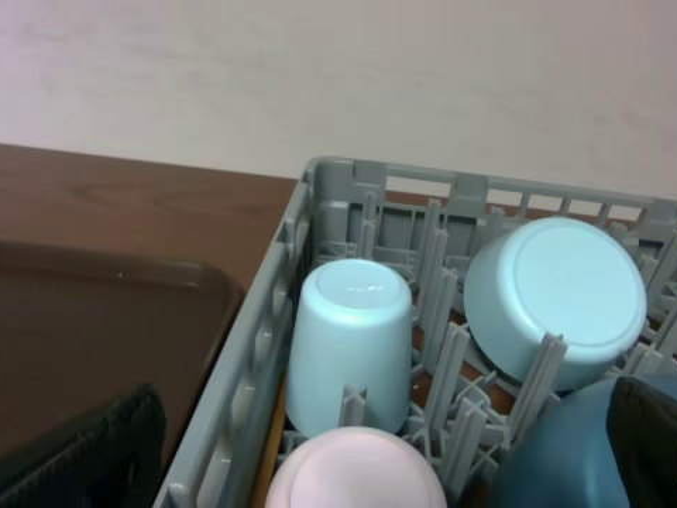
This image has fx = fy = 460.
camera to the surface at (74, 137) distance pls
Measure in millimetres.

621 millimetres

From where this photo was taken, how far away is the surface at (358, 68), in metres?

0.543 metres

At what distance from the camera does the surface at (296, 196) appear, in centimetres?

34.2 centimetres

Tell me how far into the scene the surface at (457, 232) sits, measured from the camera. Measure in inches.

17.1 inches

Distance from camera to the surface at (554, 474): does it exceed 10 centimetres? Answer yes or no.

yes

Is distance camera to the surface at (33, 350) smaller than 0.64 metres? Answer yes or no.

yes

